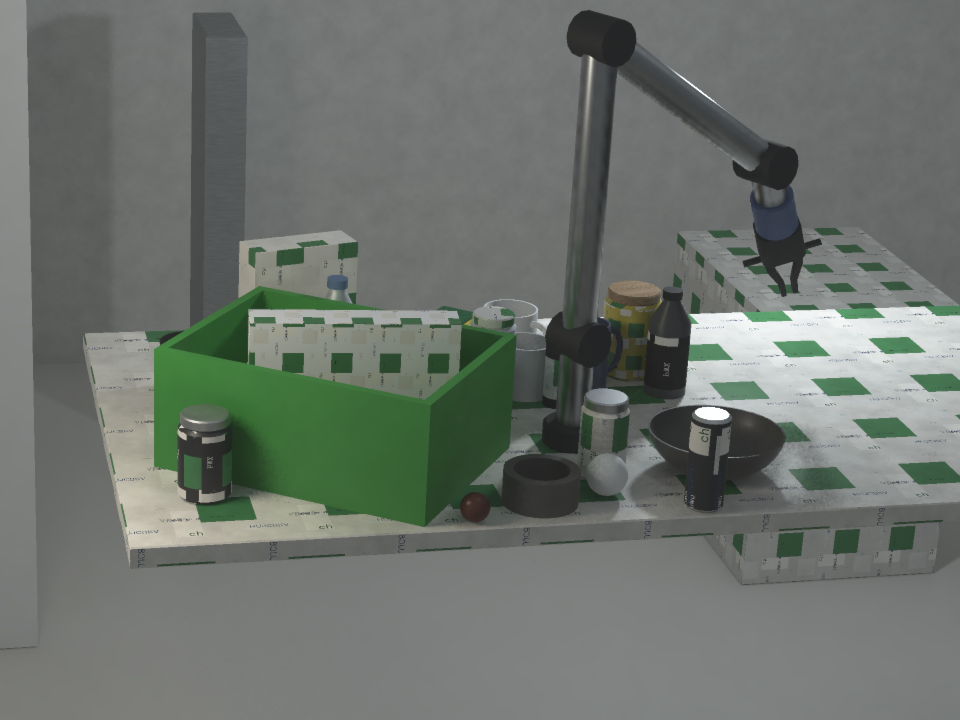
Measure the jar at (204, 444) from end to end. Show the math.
True span ≈ 13.0 cm
Edges: (204, 404), (204, 504)
Span in the image = 504 − 404 = 100 px
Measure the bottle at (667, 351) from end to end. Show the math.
True span ≈ 16.9 cm
Edges: (663, 398), (673, 287)
Span in the image = √((673 − 663)² + (398 − 287)²) = 111 px
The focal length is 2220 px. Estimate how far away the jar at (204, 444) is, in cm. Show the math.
Depth = focal length × true span ÷ span in the image = 2220 × 13.0 ÷ 100 = 288.6 cm
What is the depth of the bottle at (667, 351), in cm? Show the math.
Depth = focal length × true span ÷ span in the image = 2220 × 16.9 ÷ 111 = 338.0 cm
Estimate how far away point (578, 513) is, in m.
2.938
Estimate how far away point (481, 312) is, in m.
3.220
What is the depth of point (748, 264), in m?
3.309
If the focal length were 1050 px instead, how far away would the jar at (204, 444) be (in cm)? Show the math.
Depth = focal length × true span ÷ span in the image = 1050 × 13.0 ÷ 100 = 136.5 cm
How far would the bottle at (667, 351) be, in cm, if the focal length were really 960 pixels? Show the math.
Depth = focal length × true span ÷ span in the image = 960 × 16.9 ÷ 111 = 146.2 cm
